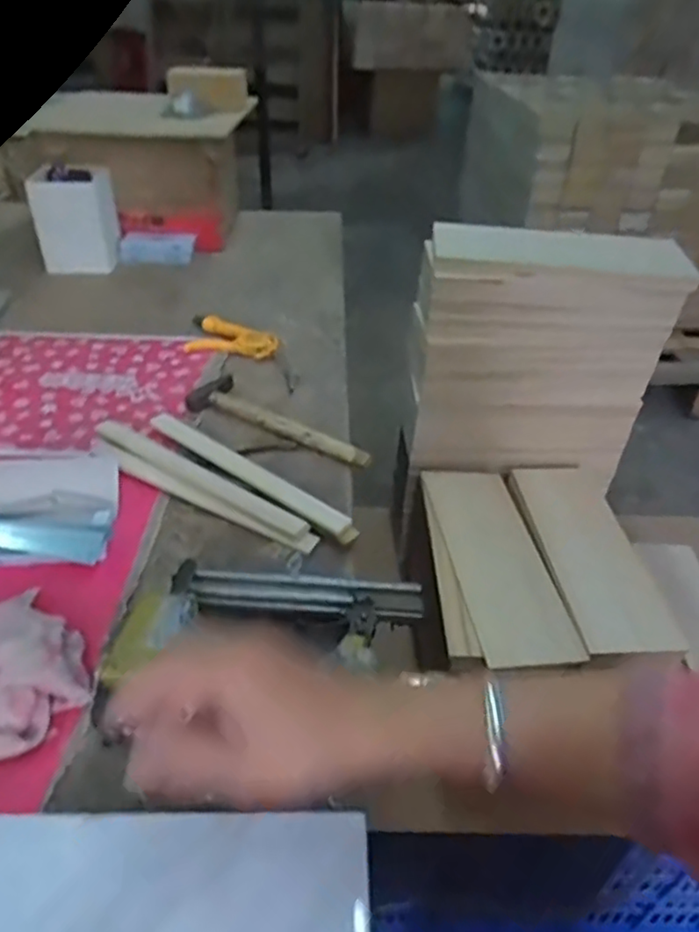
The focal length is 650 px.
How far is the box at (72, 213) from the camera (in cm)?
109.8
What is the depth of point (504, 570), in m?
0.718
